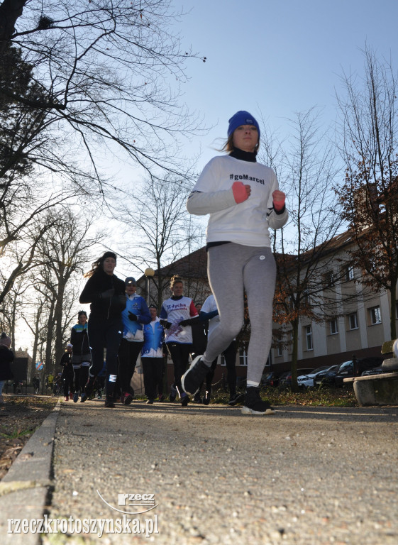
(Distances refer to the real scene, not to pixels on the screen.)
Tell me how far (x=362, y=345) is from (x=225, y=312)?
33466 mm

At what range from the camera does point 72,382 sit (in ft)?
51.1

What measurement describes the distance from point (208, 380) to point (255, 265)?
16.1ft

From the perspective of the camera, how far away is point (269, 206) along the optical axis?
15.8 ft

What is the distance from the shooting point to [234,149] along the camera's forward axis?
4.97 meters

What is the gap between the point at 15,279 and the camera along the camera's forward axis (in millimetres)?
21297

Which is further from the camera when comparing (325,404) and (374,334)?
(374,334)

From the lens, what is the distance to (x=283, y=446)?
278cm

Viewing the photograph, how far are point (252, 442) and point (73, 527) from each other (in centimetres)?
168

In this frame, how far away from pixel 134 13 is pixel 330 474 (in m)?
7.89

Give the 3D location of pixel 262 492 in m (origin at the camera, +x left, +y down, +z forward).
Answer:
(-0.21, 0.73, 1.79)

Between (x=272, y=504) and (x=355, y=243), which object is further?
(x=355, y=243)

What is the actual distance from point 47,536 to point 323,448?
5.53ft

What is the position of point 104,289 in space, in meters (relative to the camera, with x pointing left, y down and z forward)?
(1.30, 0.23, 7.46)

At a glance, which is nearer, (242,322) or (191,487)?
(191,487)

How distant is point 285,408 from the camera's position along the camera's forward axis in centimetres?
670

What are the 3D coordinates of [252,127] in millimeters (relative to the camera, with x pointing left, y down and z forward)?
(-489, -1315, 4902)

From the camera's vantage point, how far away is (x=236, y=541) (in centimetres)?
133

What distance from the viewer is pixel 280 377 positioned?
1412 inches

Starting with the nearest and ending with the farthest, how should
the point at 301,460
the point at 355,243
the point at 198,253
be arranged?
the point at 301,460 → the point at 355,243 → the point at 198,253

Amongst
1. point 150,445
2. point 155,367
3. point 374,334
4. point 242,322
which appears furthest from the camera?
point 374,334

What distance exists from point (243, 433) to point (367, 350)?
1321 inches

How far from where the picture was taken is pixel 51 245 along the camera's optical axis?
62.7 feet
